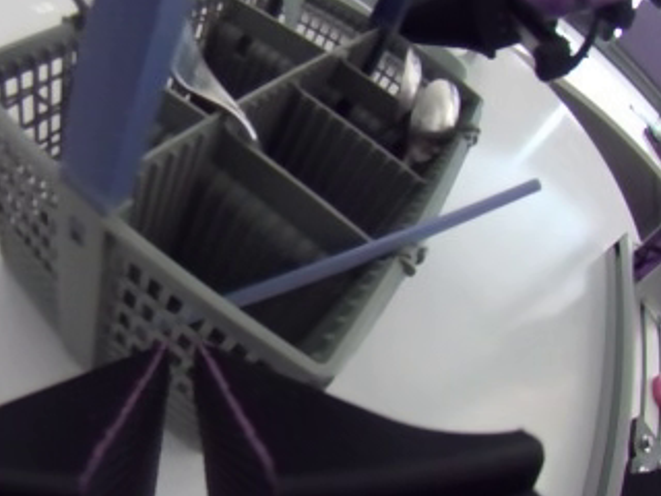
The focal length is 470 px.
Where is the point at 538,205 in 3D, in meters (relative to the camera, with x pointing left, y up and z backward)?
(-0.237, 0.045, -0.489)

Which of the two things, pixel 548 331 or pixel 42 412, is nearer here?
pixel 42 412

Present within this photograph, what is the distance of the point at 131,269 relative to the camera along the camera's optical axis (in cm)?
12.2

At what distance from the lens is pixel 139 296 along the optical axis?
127mm

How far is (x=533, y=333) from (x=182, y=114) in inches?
12.56

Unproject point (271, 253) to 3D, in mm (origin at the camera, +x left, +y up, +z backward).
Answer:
(22, -2, -173)

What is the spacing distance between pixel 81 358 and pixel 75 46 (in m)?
0.131

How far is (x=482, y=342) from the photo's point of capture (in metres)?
0.320

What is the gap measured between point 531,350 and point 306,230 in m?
0.261

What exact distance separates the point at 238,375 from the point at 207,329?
44mm

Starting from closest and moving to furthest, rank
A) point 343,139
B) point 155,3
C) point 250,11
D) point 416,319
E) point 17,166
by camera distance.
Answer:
point 155,3, point 17,166, point 343,139, point 250,11, point 416,319

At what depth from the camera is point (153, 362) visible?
0.275 ft

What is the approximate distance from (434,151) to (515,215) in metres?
0.264

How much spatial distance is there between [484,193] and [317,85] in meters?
0.274

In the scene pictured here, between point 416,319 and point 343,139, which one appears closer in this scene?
point 343,139

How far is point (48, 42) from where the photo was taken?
139 mm

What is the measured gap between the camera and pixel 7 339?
17.4cm

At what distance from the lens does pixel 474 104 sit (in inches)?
10.08

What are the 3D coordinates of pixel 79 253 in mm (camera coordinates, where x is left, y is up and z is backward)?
(74, -2, -124)

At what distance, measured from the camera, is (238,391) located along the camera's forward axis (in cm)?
7.2

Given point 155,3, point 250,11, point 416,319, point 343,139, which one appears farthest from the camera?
point 416,319

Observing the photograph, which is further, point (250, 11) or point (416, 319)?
point (416, 319)

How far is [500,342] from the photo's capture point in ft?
1.081
